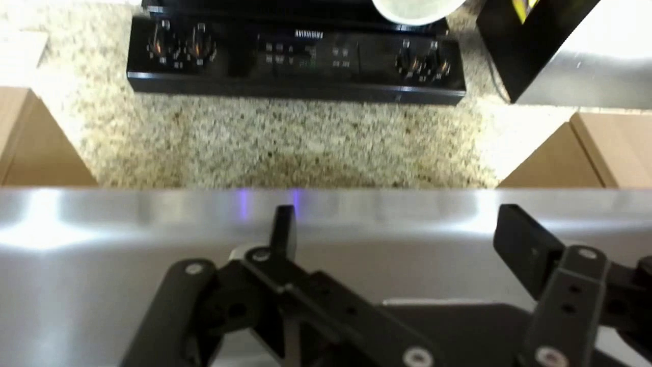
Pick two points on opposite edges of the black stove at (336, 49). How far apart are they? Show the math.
Real size ~ 77.6 cm
Opposite edges: (130, 41), (460, 54)
Size in pixels = sqrt((460 - 130)**2 + (54 - 41)**2) = 330 px
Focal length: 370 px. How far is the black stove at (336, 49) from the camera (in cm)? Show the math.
Depth = focal length * real size / size in pixels = 370 * 77.6 / 330 = 87.0 cm
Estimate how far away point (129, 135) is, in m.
0.799
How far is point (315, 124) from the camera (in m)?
0.901
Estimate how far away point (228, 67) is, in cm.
82.8
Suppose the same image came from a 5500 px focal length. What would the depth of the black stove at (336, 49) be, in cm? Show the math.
Depth = focal length * real size / size in pixels = 5500 * 77.6 / 330 = 1293.3 cm
